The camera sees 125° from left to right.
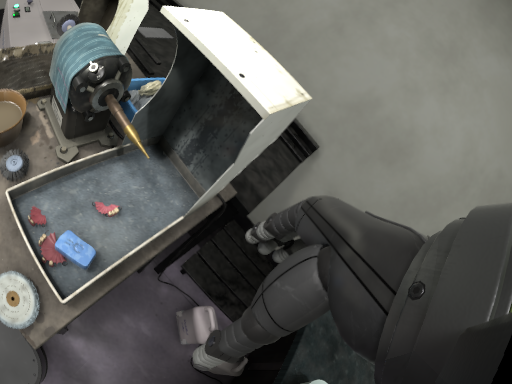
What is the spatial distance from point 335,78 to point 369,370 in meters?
1.278

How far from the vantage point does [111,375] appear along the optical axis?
65.0 cm

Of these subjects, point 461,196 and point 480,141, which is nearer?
point 480,141

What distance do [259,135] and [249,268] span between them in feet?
4.252

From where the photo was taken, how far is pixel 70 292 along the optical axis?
244 millimetres

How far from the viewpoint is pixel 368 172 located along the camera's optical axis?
3.680 ft

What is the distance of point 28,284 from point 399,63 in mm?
1389

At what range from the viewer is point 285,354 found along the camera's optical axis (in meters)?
0.966

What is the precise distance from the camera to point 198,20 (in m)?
0.225

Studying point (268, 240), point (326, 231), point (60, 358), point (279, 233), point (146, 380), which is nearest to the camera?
point (326, 231)

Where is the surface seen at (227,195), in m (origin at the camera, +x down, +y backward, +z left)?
(0.009, -0.598, 0.073)

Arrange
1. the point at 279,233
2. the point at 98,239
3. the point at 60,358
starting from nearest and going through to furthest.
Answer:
the point at 279,233
the point at 98,239
the point at 60,358

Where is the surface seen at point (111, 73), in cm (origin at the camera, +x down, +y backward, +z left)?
(-18.5, -28.7, 22.6)

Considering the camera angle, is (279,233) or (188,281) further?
(188,281)

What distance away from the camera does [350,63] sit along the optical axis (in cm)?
95.7

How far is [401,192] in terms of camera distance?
1.073 meters

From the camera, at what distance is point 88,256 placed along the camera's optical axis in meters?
0.279

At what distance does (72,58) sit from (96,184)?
22.8 cm

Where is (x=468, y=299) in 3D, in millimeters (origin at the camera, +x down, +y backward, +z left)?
(17, -23, -33)

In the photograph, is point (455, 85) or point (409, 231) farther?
point (455, 85)

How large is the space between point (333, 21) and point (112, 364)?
6.177 feet

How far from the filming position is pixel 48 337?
18.6 centimetres

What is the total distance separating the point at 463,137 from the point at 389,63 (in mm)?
520
